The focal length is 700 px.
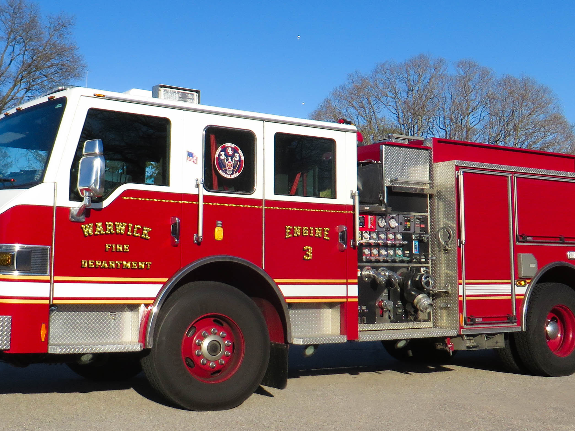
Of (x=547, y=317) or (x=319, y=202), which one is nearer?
(x=319, y=202)

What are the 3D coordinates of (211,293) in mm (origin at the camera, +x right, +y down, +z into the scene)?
(-639, 661, 5867)

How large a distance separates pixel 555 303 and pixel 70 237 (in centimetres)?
582

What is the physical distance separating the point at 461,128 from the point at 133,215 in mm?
33179

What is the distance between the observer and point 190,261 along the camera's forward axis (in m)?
5.86

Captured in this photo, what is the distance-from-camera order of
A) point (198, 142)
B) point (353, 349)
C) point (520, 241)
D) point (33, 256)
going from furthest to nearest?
1. point (353, 349)
2. point (520, 241)
3. point (198, 142)
4. point (33, 256)

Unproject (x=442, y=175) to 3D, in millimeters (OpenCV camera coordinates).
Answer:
(1721, -449, 7818)

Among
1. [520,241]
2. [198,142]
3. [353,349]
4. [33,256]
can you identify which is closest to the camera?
[33,256]

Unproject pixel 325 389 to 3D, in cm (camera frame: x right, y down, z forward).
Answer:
(39, 177, 712)

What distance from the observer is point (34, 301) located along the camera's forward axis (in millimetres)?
5099

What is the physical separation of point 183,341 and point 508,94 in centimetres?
3448

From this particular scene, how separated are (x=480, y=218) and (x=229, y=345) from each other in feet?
11.2

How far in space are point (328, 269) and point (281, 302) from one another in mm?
681

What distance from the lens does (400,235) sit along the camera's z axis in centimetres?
752

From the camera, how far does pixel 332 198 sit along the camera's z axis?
6807mm

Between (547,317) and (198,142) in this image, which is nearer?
(198,142)

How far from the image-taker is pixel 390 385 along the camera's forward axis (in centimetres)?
748

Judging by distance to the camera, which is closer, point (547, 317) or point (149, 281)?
point (149, 281)

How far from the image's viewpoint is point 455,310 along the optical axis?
24.7ft

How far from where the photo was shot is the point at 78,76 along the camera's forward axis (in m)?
30.2

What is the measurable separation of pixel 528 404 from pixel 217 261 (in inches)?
128

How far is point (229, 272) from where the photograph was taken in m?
6.23

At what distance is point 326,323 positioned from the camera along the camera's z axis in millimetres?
6659
